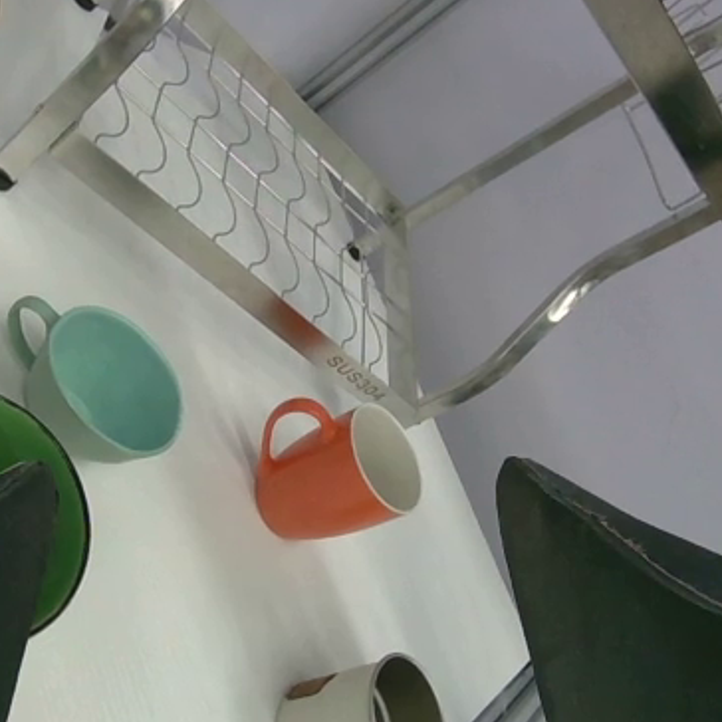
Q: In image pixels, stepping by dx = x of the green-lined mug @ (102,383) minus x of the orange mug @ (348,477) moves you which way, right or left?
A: left
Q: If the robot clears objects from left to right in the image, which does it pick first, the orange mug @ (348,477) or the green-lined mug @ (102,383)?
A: the green-lined mug
